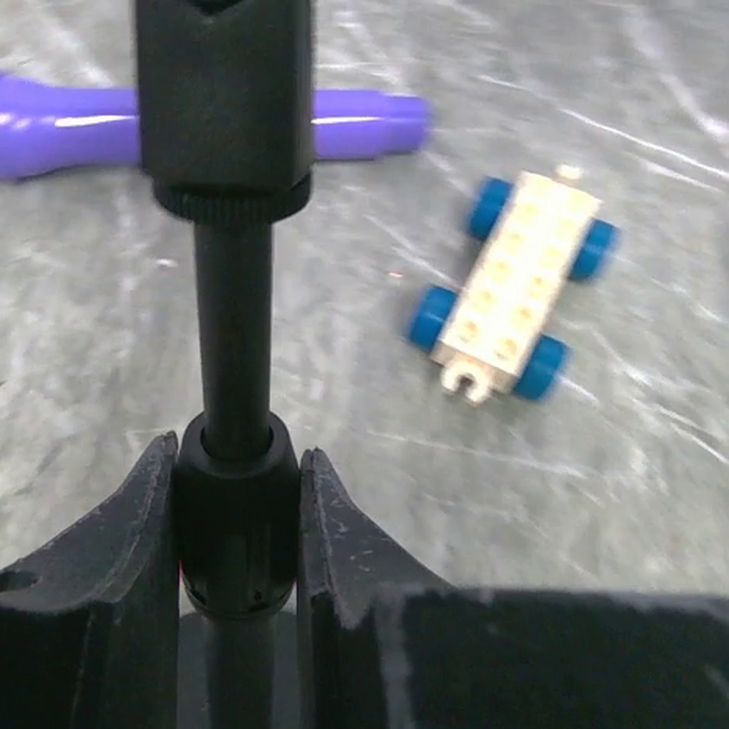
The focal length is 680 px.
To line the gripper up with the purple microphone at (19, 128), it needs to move 11.5 cm left.
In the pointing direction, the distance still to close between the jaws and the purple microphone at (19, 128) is 20.2 cm.
